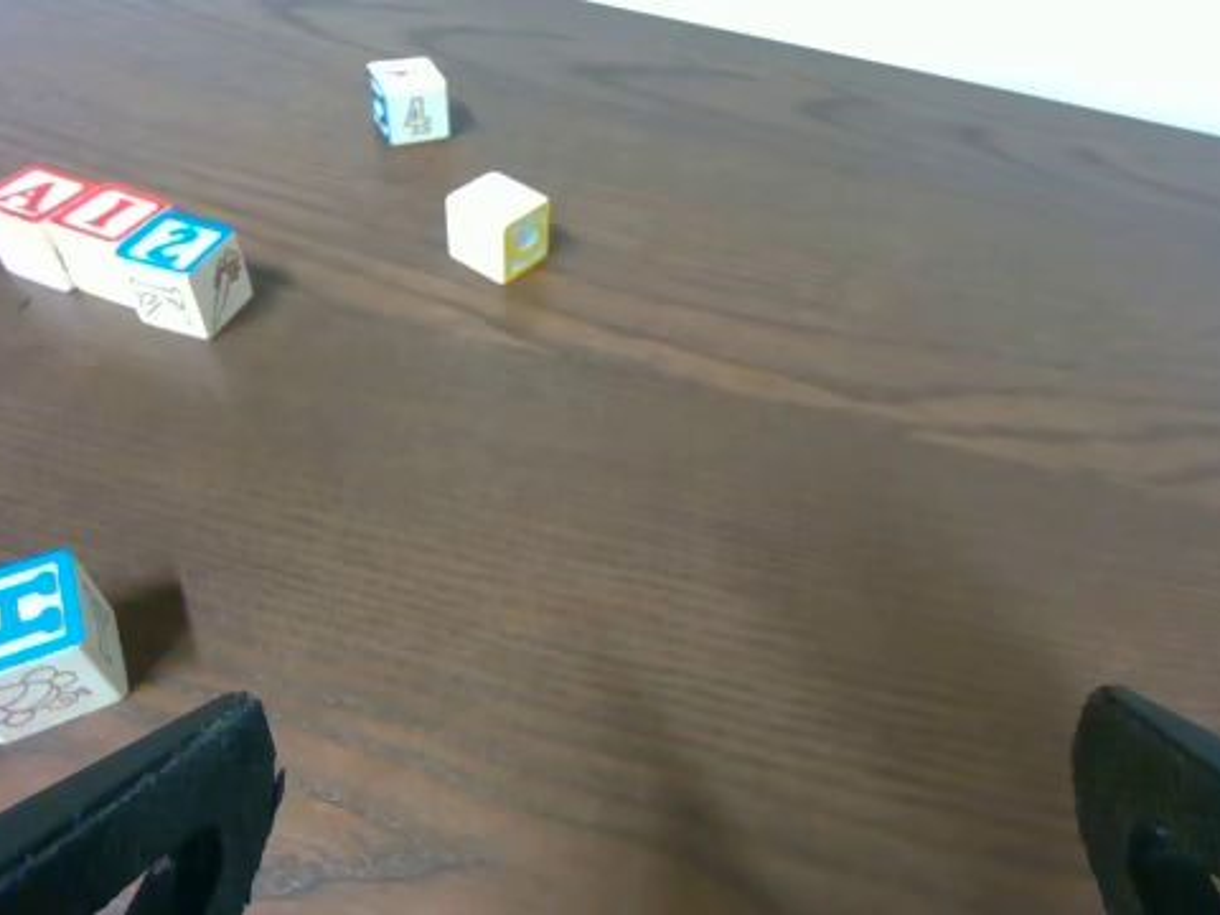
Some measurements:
### Going from the bottom of the image toward the top, which do you get to later: the white block at <496, 207> or the blue-lettered block at <26, 664>?
(A) the white block
(B) the blue-lettered block
A

### Suppose a caption reads 'the blue-lettered block at <26, 664> appears on the right side of the white block at <496, 207>'. Is the caption correct?
(A) yes
(B) no
B

